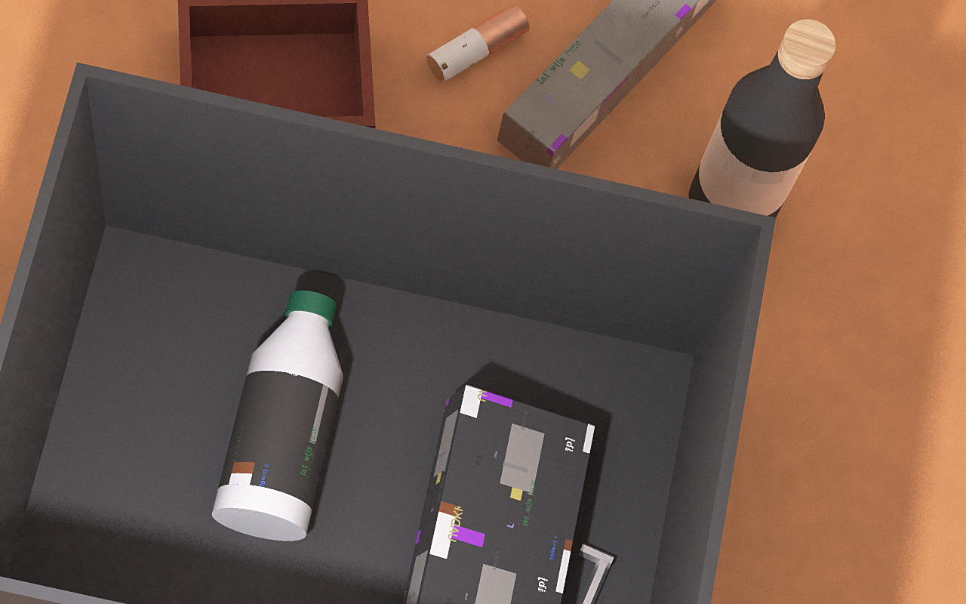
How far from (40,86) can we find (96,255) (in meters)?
0.128

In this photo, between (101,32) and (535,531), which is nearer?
(535,531)

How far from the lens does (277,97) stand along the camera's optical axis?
1.598 meters

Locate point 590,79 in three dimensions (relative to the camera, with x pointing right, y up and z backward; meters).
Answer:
(0.070, 0.144, -1.578)

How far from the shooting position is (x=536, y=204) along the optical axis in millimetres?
1393

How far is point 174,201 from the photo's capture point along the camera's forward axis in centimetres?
149.5

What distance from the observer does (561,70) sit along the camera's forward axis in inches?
62.13

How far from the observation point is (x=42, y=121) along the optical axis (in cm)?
157.9

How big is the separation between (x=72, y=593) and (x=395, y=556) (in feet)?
0.958

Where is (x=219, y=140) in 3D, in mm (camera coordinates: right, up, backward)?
(-151, 93, -1397)

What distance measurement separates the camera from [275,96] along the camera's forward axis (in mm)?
1598

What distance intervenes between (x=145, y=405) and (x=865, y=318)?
468mm

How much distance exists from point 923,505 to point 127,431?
0.504 metres

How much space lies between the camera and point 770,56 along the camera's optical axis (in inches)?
64.82

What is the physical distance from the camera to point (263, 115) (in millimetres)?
1355

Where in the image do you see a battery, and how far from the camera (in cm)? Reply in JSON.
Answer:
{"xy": [478, 43], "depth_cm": 160.6}

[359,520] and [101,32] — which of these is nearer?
[359,520]

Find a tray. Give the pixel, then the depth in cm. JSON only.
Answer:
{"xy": [281, 54], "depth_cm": 160.9}
